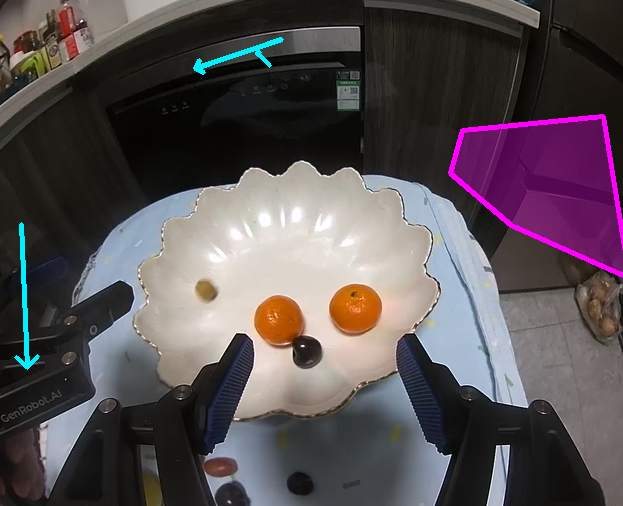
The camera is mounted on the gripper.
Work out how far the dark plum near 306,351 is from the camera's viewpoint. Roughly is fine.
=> 0.22 metres
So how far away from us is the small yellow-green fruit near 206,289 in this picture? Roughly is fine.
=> 0.28 metres
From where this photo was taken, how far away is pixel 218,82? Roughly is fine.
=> 0.44 metres
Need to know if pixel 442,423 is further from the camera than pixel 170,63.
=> No
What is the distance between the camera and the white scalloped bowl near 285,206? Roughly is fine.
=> 0.34 metres
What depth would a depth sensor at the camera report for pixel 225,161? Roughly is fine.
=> 0.59 metres
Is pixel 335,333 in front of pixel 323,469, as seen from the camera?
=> No
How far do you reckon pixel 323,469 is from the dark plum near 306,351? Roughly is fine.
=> 0.11 metres
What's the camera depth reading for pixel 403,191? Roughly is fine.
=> 0.37 metres
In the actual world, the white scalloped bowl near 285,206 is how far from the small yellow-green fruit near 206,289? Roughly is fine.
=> 0.14 metres
